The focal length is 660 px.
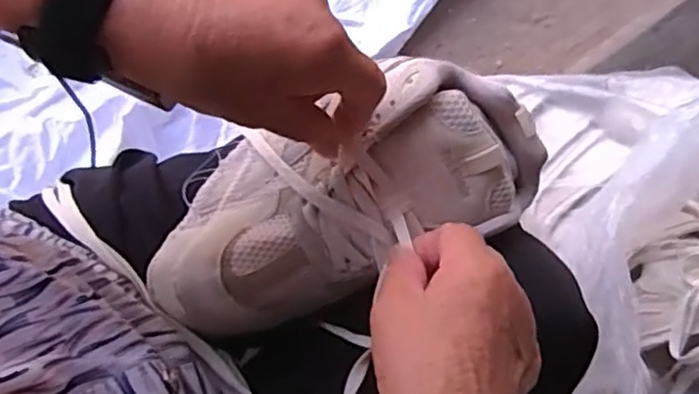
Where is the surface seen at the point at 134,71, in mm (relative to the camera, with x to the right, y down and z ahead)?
(-89, -52, 274)

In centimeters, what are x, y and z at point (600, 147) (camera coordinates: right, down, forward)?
(25.8, -5.1, 67.6)

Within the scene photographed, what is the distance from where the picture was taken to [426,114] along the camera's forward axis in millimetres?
350

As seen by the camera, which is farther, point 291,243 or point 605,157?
point 605,157

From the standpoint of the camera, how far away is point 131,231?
0.41m

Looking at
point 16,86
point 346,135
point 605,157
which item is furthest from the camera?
point 16,86

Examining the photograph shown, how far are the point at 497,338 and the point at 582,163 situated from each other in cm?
43.5

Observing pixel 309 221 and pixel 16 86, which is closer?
pixel 309 221

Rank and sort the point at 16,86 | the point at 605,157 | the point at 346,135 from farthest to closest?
the point at 16,86 > the point at 605,157 > the point at 346,135

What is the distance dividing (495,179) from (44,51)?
23.0 centimetres

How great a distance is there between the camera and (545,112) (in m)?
0.72

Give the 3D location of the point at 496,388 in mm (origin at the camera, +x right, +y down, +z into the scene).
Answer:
(61, 80, 274)

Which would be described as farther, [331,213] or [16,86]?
[16,86]

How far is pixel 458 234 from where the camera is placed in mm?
326

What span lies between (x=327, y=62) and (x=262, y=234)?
0.398 ft

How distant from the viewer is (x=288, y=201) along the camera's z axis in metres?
0.37

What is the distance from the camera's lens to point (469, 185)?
36.3 cm

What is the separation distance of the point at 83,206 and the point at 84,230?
0.02 m

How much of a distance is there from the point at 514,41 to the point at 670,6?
0.709 ft

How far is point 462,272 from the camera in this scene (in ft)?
0.97

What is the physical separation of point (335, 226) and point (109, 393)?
0.14 meters

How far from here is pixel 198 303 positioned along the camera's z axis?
37.5 centimetres

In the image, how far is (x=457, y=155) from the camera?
35.7 cm
